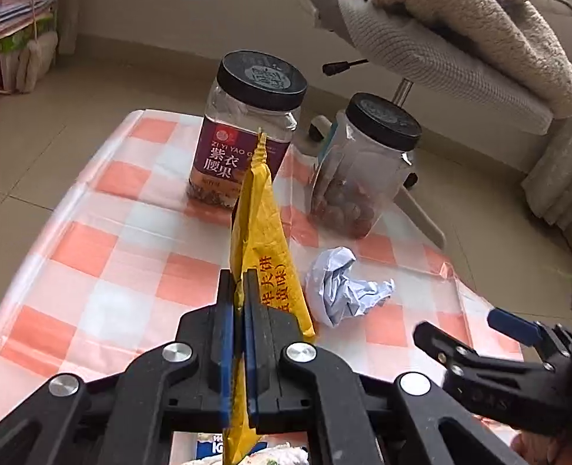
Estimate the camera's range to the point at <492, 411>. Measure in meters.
Approx. 0.160 m
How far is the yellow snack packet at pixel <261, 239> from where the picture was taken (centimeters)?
Approx. 13.3 cm
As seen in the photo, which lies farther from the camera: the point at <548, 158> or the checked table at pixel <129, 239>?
The point at <548, 158>
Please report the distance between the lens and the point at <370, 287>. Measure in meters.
Approx. 0.369 m
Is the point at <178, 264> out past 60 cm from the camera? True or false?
False
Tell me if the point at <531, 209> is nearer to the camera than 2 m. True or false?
True
